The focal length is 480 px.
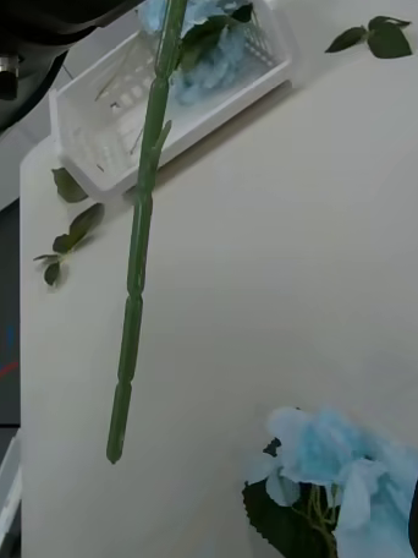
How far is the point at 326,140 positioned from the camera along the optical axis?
579 millimetres

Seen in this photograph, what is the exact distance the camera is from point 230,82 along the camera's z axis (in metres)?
0.743

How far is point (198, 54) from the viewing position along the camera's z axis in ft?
2.307

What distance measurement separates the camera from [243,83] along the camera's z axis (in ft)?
2.387

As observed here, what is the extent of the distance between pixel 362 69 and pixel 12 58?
53.1 centimetres

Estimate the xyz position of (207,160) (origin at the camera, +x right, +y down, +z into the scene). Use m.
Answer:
(-0.003, -0.169, 0.677)

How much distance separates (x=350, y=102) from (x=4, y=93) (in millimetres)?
488

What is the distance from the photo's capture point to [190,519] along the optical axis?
40.1cm

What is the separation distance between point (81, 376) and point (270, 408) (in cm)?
24.2

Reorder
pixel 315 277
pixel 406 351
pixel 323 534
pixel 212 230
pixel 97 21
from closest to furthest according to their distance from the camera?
pixel 97 21, pixel 323 534, pixel 406 351, pixel 315 277, pixel 212 230

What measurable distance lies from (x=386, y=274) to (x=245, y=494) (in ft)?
0.729

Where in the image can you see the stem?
[153, 171]

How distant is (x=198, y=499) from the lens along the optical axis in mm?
407

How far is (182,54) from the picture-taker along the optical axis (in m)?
0.720

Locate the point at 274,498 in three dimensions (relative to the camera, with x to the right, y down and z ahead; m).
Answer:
(0.044, 0.147, 0.334)

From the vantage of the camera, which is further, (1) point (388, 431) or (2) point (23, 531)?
(2) point (23, 531)

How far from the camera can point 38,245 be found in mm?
782

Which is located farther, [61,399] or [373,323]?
[61,399]
